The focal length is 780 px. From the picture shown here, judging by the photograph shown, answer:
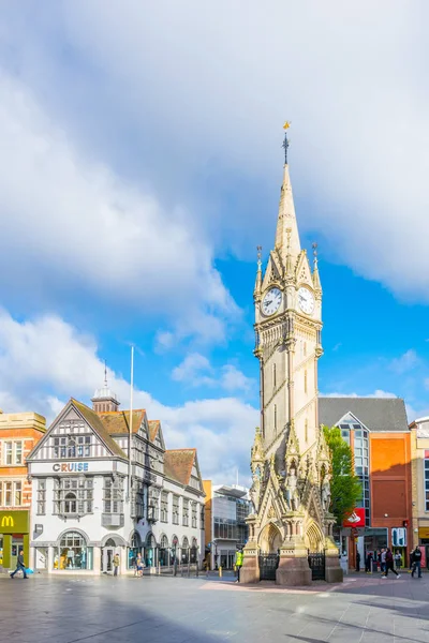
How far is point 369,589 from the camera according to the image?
32.0m

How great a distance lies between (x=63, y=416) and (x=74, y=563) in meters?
10.8

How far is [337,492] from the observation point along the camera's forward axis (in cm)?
5481

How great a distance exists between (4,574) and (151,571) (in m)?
12.0

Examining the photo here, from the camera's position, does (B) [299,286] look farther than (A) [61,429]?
No

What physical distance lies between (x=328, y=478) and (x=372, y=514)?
115 ft

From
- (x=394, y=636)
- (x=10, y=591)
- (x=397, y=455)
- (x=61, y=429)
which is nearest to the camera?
(x=394, y=636)

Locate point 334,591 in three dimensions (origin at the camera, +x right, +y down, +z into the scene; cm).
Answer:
(482, 1088, 3138)

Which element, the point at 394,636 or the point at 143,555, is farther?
the point at 143,555

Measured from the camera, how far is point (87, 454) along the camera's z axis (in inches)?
2297

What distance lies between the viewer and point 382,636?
17.0 meters

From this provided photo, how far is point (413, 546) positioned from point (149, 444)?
83.9 feet

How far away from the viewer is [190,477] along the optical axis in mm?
79000

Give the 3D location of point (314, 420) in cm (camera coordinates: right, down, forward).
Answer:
(524, 518, 4066)

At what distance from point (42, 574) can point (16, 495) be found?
1033 centimetres

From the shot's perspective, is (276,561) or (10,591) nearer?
(10,591)

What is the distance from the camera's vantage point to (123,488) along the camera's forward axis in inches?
2304

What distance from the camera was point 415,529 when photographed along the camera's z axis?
7025cm

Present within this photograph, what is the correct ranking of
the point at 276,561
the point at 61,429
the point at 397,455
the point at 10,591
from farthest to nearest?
the point at 397,455 > the point at 61,429 > the point at 276,561 > the point at 10,591

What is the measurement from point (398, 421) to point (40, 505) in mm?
36055

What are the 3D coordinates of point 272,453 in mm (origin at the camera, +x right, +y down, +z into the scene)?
(2941, 6665, 39156)

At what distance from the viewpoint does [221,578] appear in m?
46.1

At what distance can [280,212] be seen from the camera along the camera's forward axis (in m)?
43.5
